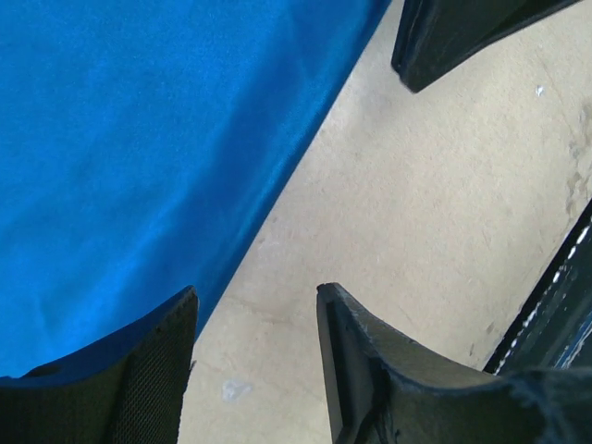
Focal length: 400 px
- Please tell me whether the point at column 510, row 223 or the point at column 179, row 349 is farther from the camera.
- It's the point at column 510, row 223.
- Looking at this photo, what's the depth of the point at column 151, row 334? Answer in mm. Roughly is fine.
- Depth: 95 millimetres.
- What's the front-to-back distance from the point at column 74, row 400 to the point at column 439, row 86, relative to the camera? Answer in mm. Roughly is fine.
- It's 159 millimetres deeper.
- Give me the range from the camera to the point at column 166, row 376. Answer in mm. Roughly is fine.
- The point at column 166, row 376 sits about 106 millimetres away.
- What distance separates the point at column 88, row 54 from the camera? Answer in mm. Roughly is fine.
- Depth: 154 millimetres.
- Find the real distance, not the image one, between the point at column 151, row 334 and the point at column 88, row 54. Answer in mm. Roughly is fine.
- roughly 120 millimetres
